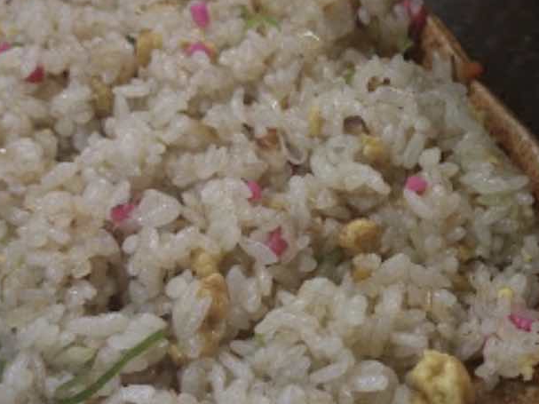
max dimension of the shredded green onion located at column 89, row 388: 1.1 inches
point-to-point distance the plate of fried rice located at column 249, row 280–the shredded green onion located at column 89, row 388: 1.8 inches
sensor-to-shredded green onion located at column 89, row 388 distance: 12.6 inches
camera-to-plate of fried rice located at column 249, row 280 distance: 13.4 inches
